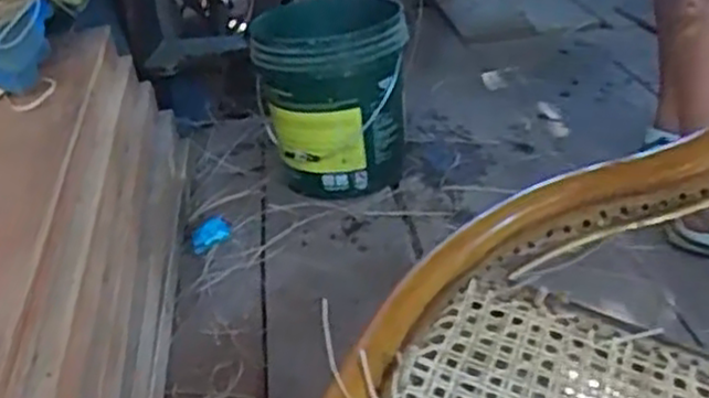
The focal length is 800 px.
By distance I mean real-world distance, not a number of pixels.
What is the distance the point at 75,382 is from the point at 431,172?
3.080ft

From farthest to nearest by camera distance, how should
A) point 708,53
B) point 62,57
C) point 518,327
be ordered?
point 62,57, point 708,53, point 518,327

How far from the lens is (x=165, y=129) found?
164.0cm

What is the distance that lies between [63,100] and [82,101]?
0.102 feet

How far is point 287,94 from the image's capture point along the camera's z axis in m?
1.514

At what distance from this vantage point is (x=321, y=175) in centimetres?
155.4

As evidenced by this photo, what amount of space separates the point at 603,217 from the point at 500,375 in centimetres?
14.8

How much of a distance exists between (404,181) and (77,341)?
88.4cm

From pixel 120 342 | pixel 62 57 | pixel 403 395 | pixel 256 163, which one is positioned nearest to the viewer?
pixel 403 395

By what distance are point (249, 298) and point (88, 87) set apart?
47.4 centimetres

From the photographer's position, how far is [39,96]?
4.309 ft

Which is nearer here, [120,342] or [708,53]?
[120,342]

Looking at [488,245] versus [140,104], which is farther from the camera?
[140,104]

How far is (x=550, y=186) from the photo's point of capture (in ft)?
1.900

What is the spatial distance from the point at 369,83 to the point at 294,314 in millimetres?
457

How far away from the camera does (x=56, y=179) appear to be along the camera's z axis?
108.0 cm

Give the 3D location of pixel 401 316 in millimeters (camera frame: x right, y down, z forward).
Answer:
(30, 77, 524)

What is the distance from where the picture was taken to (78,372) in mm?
850

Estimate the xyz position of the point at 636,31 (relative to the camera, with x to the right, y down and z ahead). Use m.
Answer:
(0.709, -0.423, 2.060)

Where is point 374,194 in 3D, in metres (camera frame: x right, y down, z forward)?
(0.039, -0.008, 1.551)

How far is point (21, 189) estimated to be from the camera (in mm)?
1079

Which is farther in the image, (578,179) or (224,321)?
(224,321)

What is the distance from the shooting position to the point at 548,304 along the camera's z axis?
0.532 meters
